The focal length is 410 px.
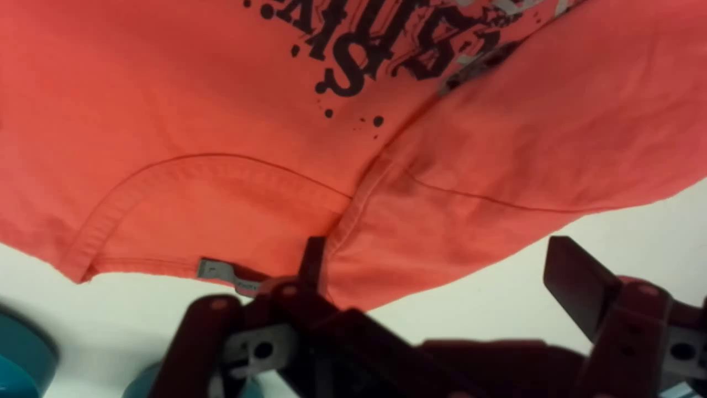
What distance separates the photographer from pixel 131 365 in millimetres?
298

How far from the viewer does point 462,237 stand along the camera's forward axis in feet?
0.69

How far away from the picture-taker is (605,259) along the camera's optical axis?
10.12 inches

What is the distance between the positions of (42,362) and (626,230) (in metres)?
0.38

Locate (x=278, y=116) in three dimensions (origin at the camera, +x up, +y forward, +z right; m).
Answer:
(0.038, 0.186, -0.035)

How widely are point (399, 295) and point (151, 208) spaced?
0.14 meters

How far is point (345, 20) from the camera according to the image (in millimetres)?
163

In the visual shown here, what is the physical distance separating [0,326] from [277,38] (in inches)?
9.90

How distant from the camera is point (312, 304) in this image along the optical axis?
109 mm

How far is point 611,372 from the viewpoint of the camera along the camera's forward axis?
0.08 meters

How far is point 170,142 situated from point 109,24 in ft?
0.18

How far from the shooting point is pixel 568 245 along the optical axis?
0.14 meters

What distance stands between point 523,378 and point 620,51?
14.4cm

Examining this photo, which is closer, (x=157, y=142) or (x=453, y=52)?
(x=453, y=52)

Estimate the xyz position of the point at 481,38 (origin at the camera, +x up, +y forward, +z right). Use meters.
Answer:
(0.064, 0.162, 0.050)

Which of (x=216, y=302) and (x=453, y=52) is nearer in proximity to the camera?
(x=216, y=302)

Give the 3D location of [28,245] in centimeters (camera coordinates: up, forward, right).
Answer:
(-2.4, 21.8, -17.6)

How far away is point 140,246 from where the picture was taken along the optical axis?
22.8 cm

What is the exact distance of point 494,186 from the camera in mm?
198

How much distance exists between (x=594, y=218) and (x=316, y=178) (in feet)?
0.53

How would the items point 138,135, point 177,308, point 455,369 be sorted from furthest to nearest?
point 177,308 > point 138,135 > point 455,369

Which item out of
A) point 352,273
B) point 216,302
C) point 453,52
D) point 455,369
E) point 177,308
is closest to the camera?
point 455,369

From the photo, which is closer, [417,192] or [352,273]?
[417,192]
